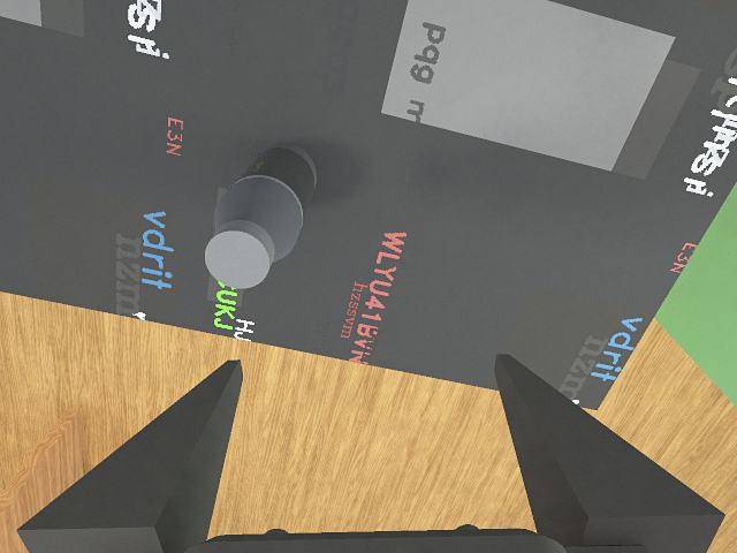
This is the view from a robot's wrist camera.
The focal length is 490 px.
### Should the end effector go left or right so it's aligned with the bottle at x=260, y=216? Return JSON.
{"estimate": "left"}

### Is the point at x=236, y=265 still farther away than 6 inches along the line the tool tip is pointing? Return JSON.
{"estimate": false}

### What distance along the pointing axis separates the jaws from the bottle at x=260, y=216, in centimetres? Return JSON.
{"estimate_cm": 9.9}

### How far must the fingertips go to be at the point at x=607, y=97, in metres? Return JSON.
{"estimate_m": 0.268}

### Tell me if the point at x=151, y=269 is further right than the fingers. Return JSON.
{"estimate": false}

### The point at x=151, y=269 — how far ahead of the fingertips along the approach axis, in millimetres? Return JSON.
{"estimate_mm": 216}

